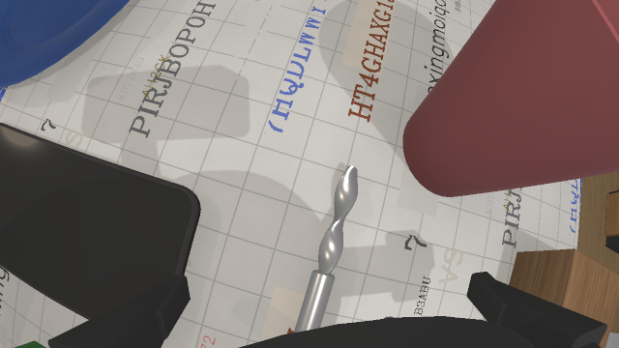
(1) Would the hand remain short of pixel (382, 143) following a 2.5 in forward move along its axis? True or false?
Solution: False.
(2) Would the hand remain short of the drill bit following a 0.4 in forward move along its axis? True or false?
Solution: True.
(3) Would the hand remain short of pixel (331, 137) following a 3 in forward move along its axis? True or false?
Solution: False.
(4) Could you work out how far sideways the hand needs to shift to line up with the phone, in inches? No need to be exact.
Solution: Left by 4 in.
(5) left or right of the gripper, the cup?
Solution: Right.
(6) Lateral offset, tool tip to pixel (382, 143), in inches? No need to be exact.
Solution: Right by 1 in.
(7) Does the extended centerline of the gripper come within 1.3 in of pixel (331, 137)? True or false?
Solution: False.
